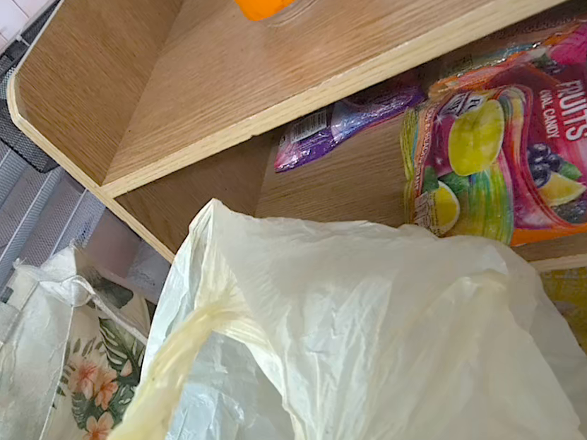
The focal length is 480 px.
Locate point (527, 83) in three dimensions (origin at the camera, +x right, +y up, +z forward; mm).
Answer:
(132, 73, 329)

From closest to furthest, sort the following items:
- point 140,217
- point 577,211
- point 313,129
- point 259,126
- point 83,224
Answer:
point 259,126, point 577,211, point 140,217, point 313,129, point 83,224

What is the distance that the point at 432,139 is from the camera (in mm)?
348

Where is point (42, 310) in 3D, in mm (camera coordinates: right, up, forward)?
(-303, -102, 513)

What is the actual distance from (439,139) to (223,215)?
0.17m

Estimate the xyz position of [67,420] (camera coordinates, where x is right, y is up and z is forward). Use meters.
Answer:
(-0.187, -0.156, 0.349)

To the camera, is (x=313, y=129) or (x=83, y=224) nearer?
(x=313, y=129)

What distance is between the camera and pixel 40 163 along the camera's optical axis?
646 millimetres

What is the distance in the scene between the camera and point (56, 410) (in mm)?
339

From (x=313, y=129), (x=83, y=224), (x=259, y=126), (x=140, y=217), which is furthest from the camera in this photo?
(x=83, y=224)

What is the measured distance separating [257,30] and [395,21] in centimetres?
10.3

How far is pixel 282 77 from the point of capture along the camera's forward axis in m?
0.25

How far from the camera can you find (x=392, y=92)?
42.0 cm

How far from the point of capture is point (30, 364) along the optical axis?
19.74 inches

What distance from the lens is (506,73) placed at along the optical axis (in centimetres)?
35.0

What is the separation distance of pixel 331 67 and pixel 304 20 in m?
0.06

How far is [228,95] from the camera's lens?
0.880ft

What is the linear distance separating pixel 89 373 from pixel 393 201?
28.1 cm

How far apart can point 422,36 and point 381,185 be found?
0.628 ft

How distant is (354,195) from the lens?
39.8 cm

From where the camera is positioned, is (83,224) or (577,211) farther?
(83,224)
